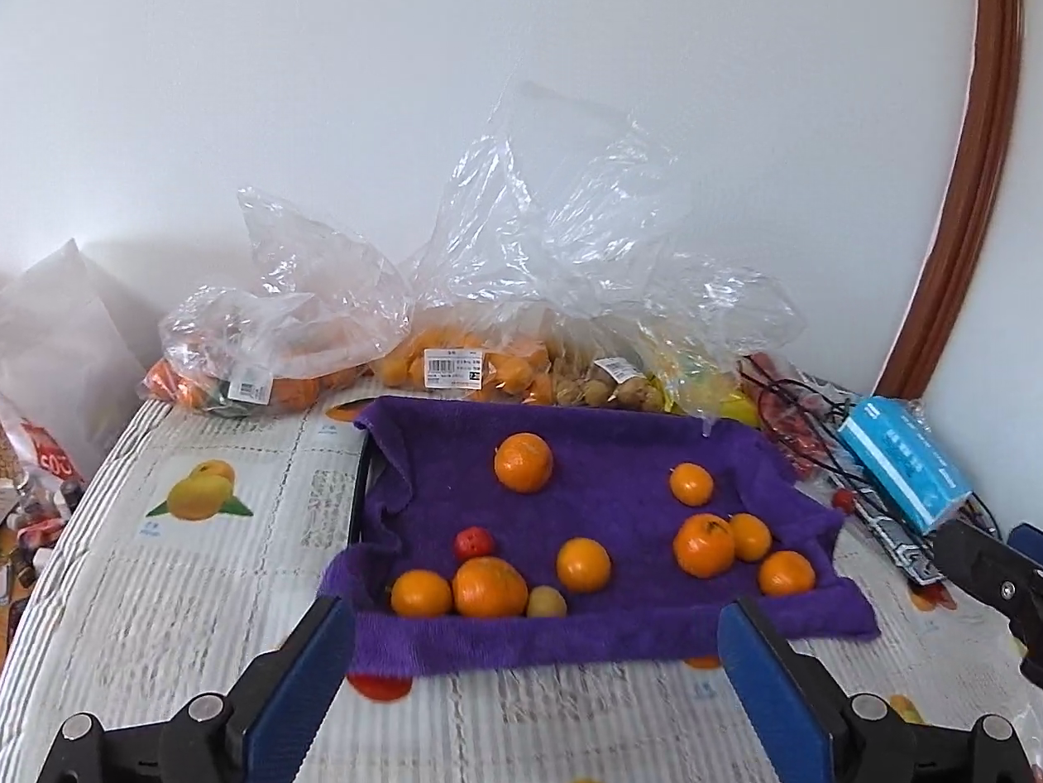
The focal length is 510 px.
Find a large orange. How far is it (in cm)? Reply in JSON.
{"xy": [704, 540], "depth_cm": 32.5}
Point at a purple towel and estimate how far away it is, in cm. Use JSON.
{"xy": [608, 492], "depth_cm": 39.7}
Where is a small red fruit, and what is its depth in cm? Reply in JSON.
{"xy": [474, 540], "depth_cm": 30.7}
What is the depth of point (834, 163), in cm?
45.9
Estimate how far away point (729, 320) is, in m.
0.306
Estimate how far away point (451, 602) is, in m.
0.271
